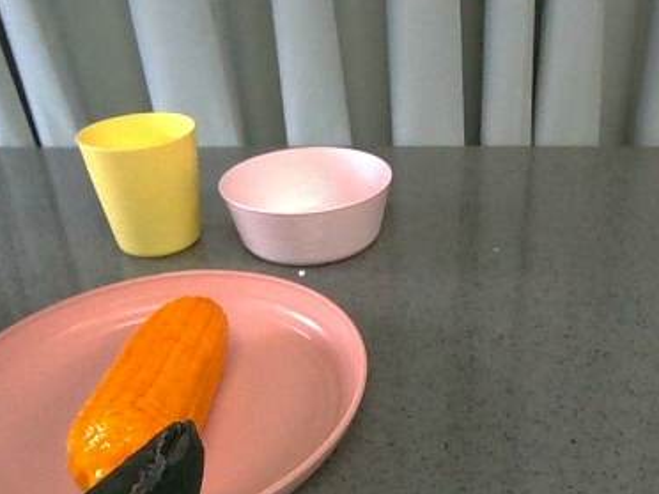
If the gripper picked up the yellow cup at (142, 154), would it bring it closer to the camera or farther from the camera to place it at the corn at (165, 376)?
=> Closer.
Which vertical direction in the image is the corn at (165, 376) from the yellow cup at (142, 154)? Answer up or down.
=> Down.
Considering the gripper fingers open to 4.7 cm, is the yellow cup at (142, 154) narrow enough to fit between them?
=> No.
